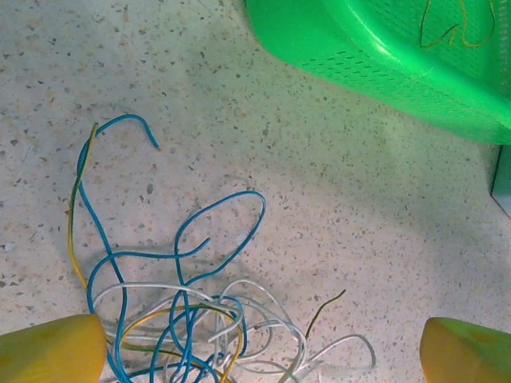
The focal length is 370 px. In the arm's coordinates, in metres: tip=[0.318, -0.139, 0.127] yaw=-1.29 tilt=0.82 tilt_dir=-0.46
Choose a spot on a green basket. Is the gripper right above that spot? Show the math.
Green basket: pixel (346, 27)
Where the gripper would land: (129, 285)
Offset right in the picture ≈ 0.058 m
Offset up in the picture ≈ 0.112 m
Picture right, in the arm's axes = (cos(yaw), sin(yaw)) = (cos(-1.29), sin(-1.29)) = (0.277, -0.961)
Picture up, in the arm's axes = (-sin(yaw), cos(yaw)) = (0.961, 0.277)
Move = offset right × picture right + offset up × picture up = 0.058 × (0.277, -0.961) + 0.112 × (0.961, 0.277) = (0.124, -0.025) m
Target = tip + move = (0.318, -0.139) + (0.124, -0.025) = (0.442, -0.164) m
Length of the move = √(0.124² + (-0.025)²) = 0.126 m
Lined up (within 0.02 m)? 0.126 ≥ 0.02, so no
